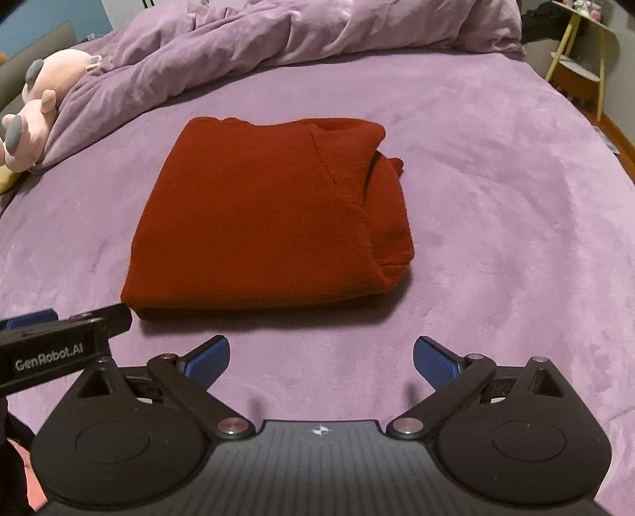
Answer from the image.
1. Which object lies further away from the lens, the purple bedspread @ (496, 191) or the folded red sweater @ (270, 213)?
The purple bedspread
2. Which object lies further away from the lens, the surface at (482, 350) or the surface at (220, 147)?
The surface at (220, 147)
3. Which object lies further away from the lens, the surface at (544, 241) or the surface at (560, 322)?
The surface at (544, 241)
